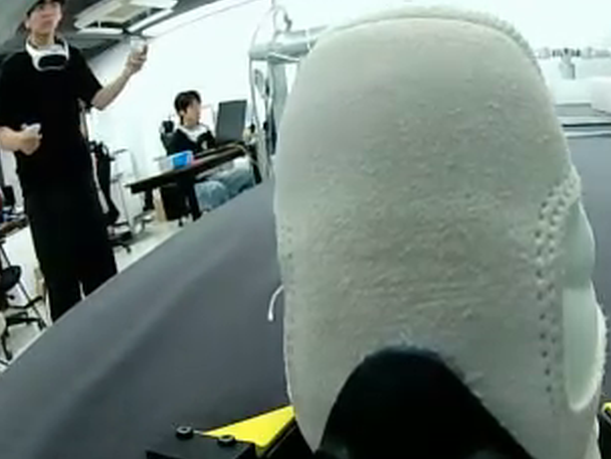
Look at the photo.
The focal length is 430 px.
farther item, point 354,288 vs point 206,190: point 206,190
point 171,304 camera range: 11.8 in
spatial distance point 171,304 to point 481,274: 10.8 in
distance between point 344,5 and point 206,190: 129.3 in
